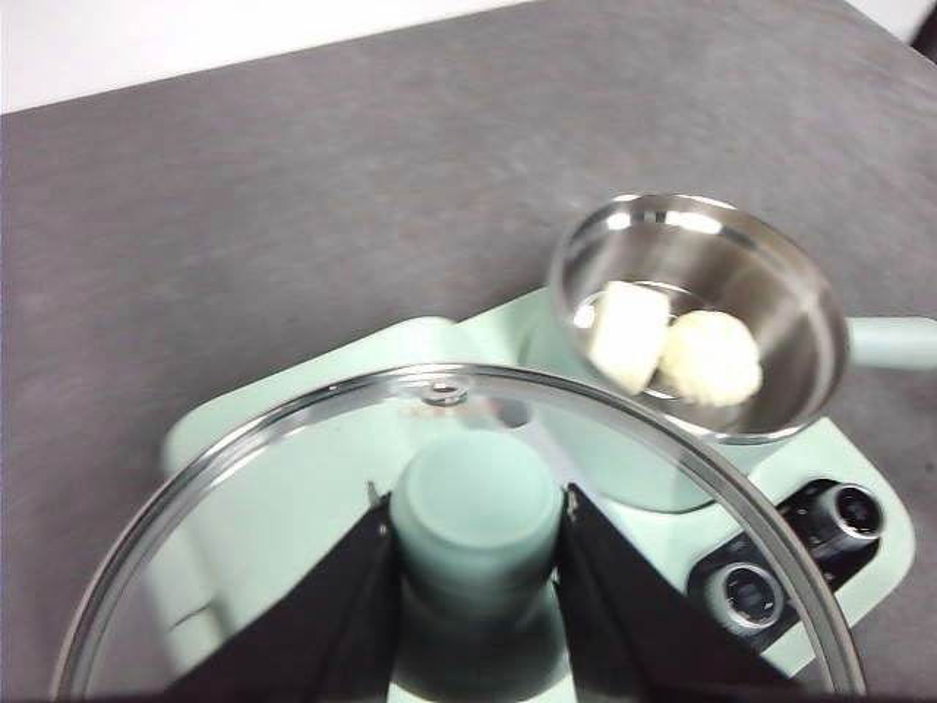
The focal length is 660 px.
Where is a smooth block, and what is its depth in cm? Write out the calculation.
Pixel: (630, 330)
Opposite edges: (591, 329), (663, 346)
Size in pixels = √((663 − 591)² + (346 − 329)²) = 74 px
True size ≈ 4.0 cm
Depth = focal length × true size / size in pixels = 660 × 4.0 / 74 = 35.7 cm
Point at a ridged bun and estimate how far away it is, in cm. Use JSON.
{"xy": [713, 356], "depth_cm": 35.4}
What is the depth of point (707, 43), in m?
0.740
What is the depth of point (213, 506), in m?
0.161
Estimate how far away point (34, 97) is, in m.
0.544
